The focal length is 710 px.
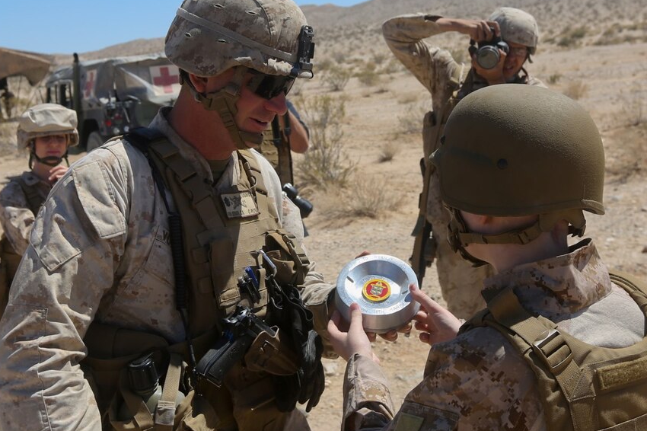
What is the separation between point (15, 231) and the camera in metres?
3.77

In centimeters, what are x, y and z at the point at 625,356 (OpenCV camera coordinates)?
(63, 30, 145)

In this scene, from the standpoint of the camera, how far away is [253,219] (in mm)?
2276

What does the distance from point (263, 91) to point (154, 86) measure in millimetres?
10326

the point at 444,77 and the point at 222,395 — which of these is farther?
the point at 444,77

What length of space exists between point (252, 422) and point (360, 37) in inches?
2312

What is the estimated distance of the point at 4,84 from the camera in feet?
69.9

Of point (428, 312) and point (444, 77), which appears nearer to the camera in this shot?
point (428, 312)

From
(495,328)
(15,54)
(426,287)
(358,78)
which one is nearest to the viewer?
(495,328)

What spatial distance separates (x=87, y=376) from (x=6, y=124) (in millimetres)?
17204

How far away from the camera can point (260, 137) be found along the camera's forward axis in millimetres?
2201

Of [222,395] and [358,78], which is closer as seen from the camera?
[222,395]

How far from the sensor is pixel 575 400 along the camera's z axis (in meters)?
1.38

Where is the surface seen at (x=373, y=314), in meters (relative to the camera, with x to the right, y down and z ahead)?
(0.15, 0.29, 2.06)

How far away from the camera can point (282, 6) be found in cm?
217

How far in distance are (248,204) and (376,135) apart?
12.5m

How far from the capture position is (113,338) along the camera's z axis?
1953mm

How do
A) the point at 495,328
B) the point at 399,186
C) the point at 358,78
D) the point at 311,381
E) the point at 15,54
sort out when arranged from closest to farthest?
the point at 495,328 → the point at 311,381 → the point at 399,186 → the point at 15,54 → the point at 358,78

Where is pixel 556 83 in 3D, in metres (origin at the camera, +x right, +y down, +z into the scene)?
(6.24, -3.54, 18.76)

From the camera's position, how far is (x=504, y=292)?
1.51 meters

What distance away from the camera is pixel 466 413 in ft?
4.74

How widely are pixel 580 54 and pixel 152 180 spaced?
2622 centimetres

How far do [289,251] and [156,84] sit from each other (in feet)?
34.0
